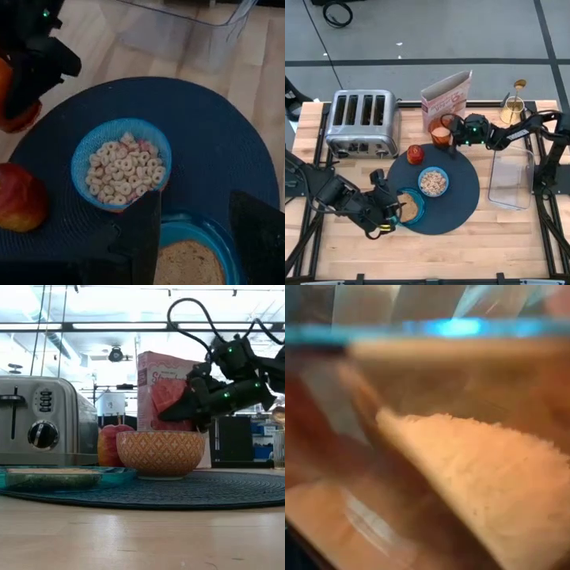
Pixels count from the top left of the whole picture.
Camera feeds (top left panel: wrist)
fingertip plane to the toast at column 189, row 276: 14.7cm
